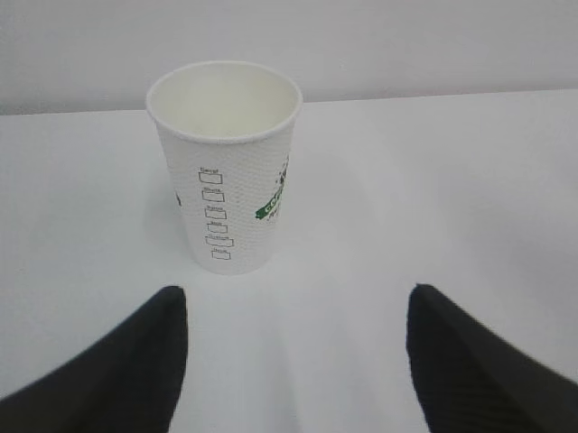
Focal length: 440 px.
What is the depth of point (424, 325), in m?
0.105
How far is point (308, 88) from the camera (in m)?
0.503
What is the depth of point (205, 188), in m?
0.236
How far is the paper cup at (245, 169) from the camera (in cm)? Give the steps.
Actual size ≈ 12.8 cm
Endpoints: (211, 61), (271, 251)
Apparent size = sqrt((271 - 211)^2 + (251 - 61)^2) = 199 px
Depth = focal length * actual size / apparent size = 440 * 12.8 / 199 = 28.3 cm
